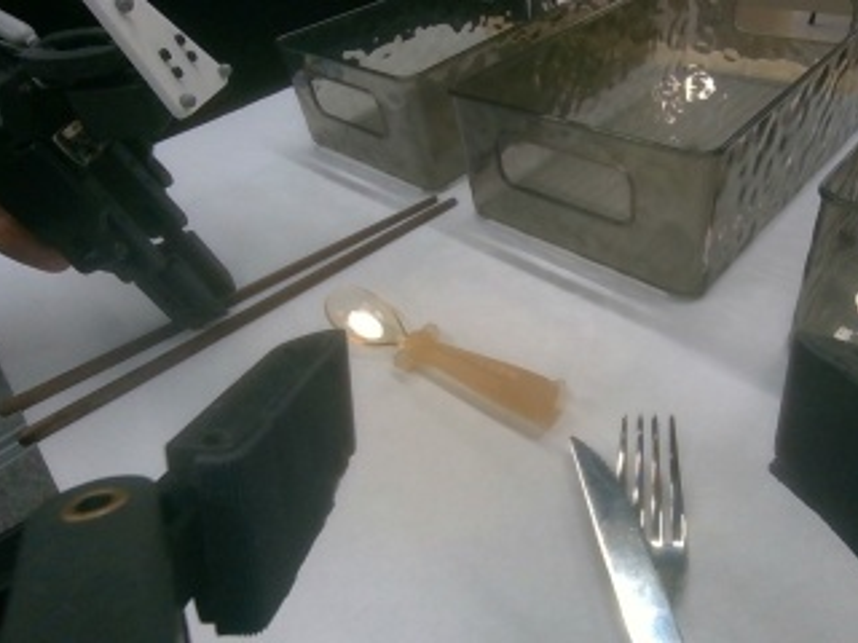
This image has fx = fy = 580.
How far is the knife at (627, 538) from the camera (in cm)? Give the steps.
True size ≈ 1.4 cm
Edges: (602, 547), (642, 534)
Apparent size = √((642 − 602)² + (547 − 534)²) = 42 px
Distance from the camera = focal length × true size / apparent size = 580 × 1.4 / 42 = 19.3 cm
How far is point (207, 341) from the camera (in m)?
0.301
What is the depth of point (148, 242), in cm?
26.6
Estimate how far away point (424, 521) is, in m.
0.211
